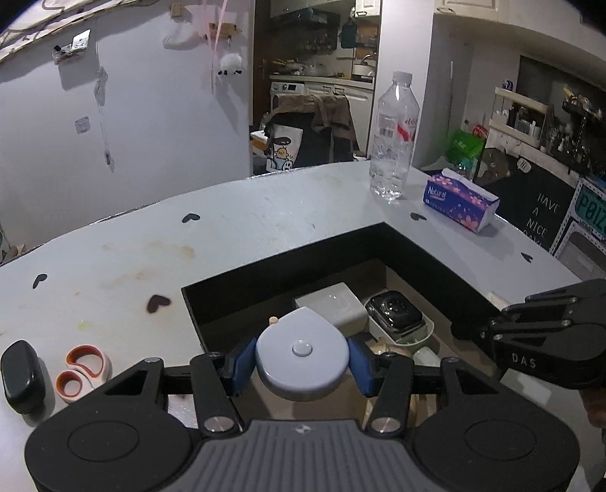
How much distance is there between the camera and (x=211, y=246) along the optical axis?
336mm

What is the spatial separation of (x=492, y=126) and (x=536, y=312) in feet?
5.01

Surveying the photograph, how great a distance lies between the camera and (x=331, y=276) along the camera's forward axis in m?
0.27

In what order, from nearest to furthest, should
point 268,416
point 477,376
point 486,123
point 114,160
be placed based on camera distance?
point 477,376 → point 268,416 → point 114,160 → point 486,123

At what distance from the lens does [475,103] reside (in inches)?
56.17

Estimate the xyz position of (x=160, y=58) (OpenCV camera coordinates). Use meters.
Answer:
(-0.499, -0.762, 0.674)

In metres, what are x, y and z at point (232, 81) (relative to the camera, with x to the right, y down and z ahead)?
(-0.268, -0.749, 0.876)

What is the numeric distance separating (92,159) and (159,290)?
2.930 feet

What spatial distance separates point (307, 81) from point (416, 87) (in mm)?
1199

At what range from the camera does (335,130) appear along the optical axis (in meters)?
1.22

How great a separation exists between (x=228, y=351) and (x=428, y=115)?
1.81 meters

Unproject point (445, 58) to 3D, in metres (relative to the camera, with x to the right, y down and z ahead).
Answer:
(0.884, -1.340, 1.182)

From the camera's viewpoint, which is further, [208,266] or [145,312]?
[208,266]

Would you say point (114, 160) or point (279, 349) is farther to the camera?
point (114, 160)

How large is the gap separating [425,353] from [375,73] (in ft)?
6.56

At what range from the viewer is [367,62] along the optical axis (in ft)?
5.41

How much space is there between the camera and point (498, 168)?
1.19 m

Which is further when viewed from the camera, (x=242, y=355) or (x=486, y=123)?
(x=486, y=123)

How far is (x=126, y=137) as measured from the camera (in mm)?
790

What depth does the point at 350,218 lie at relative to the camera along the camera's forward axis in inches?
15.96

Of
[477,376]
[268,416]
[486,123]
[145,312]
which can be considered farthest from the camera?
[486,123]

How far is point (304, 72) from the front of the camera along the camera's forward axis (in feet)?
7.37

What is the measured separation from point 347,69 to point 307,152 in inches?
72.68
